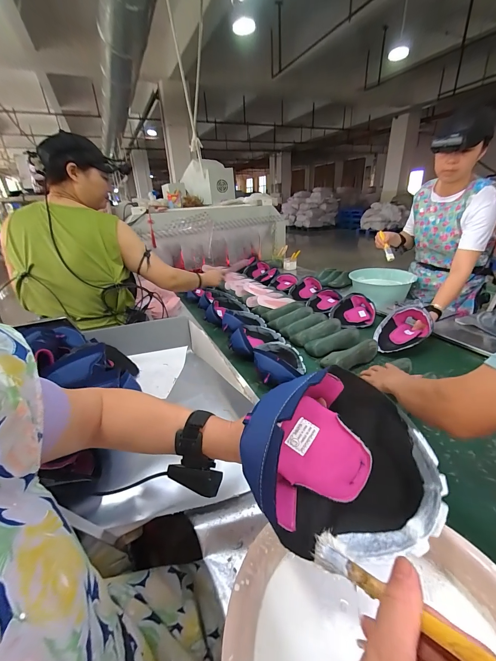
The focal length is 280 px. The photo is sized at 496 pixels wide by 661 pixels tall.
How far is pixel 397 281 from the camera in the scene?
150.2cm

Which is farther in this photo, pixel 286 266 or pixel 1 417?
pixel 286 266

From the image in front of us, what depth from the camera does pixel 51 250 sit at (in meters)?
0.937

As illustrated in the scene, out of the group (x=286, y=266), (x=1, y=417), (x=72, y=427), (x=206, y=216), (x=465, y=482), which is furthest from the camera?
(x=286, y=266)

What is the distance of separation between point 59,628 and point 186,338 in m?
0.861

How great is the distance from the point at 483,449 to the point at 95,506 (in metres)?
0.816

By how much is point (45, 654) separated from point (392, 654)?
211 mm

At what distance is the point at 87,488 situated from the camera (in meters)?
0.516

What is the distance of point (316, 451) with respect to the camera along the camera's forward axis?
11.83 inches

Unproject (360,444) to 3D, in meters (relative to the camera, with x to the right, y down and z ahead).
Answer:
(0.122, 0.124, 0.303)

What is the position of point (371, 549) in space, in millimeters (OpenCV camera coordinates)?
(122, 217, 276)

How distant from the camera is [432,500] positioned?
0.282 m

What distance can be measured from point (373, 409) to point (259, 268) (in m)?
1.895

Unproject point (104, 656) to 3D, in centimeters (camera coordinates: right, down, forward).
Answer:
(-11.8, 26.9, 23.0)

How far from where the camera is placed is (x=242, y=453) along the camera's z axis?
11.50 inches

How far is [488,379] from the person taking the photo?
0.398 m

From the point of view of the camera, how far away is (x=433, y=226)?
4.206 feet

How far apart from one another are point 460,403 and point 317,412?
272 millimetres

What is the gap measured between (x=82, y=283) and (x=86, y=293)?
0.036 metres

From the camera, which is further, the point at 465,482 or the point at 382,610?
the point at 465,482

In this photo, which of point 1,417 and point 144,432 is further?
point 144,432

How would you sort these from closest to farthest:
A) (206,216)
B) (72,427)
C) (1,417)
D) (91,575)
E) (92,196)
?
(1,417), (91,575), (72,427), (92,196), (206,216)

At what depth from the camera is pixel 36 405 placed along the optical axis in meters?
0.264
